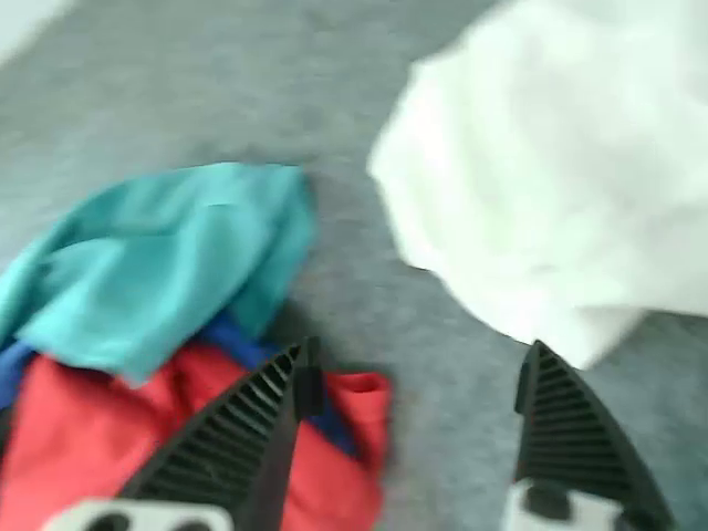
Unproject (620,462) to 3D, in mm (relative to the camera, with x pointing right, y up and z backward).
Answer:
(45, -33, -83)

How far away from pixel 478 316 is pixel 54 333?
19.8 centimetres

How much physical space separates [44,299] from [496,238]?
227 millimetres

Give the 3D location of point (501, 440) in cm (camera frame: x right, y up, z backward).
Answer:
(7.4, -8.7, -24.9)

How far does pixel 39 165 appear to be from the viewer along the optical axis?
0.41 metres

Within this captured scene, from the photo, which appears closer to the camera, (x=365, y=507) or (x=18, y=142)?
(x=365, y=507)

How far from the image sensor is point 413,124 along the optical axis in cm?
26.7

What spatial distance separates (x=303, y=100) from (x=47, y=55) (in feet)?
0.86

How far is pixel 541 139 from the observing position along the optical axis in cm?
23.7

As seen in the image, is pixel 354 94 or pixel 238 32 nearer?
pixel 354 94

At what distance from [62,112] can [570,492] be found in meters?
0.45

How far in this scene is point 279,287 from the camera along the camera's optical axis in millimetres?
298

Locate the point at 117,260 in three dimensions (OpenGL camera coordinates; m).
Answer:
(-0.113, 0.003, -0.241)

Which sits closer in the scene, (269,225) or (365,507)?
(365,507)

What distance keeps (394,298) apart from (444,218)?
0.05 meters

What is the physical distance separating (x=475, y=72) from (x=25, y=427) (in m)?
0.28

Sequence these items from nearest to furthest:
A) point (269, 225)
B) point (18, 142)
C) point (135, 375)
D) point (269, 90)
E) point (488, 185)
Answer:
point (135, 375)
point (488, 185)
point (269, 225)
point (269, 90)
point (18, 142)

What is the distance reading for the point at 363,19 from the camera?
11.90 inches

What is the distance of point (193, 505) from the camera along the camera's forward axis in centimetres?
7.8

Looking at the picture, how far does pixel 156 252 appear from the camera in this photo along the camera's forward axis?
25.6 centimetres

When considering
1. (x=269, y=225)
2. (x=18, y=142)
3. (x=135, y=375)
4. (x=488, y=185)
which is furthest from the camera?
(x=18, y=142)

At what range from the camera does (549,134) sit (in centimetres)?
23.6

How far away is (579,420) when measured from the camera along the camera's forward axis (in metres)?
0.09
